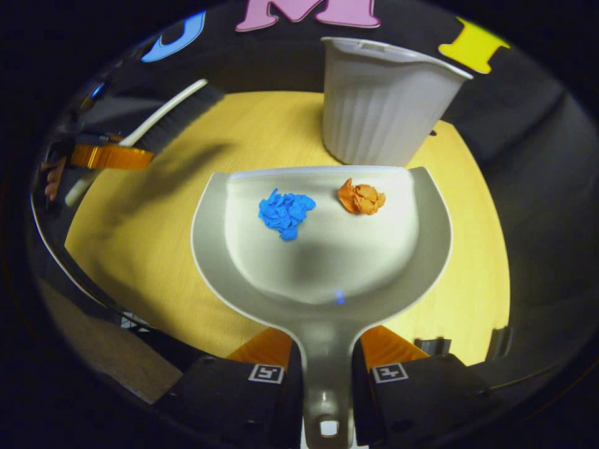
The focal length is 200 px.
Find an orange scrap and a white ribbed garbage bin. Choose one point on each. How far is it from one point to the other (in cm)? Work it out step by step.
Orange scrap: pixel (362, 197), depth ~ 17.1 cm
White ribbed garbage bin: pixel (383, 109), depth ~ 18.9 cm
Difference in the image plane ~ 13.4 cm
Depth difference = 18.9 - 17.1 = 1.8 cm
Straight-line distance = sqrt(difference in the image plane**2 + depth difference**2) = sqrt(13.4**2 + 1.8**2) = 13.5 cm
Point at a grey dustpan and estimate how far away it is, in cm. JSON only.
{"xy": [324, 274], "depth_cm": 16.0}
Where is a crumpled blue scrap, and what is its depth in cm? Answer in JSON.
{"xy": [285, 212], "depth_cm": 17.7}
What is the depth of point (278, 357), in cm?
8.1
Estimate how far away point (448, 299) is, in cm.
22.4
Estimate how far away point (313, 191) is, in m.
0.19
